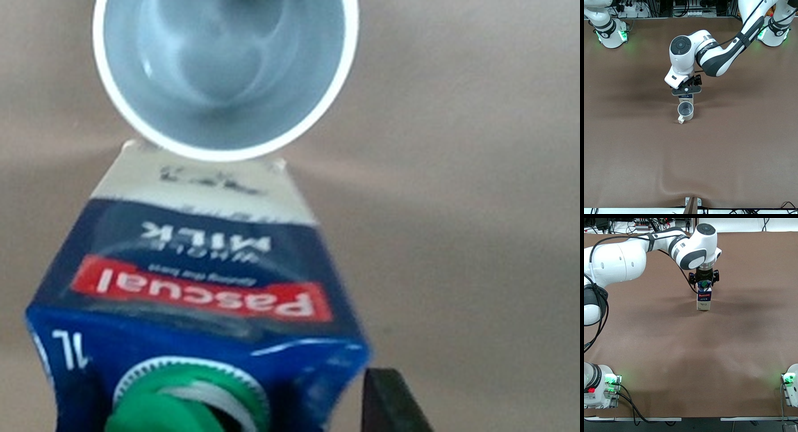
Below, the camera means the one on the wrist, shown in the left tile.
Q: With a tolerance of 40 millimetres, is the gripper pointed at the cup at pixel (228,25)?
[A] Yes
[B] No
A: [B]
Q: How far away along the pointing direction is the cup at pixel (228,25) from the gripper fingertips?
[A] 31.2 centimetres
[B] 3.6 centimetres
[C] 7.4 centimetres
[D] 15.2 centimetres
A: [D]
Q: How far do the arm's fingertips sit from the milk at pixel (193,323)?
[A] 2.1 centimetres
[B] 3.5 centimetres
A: [B]
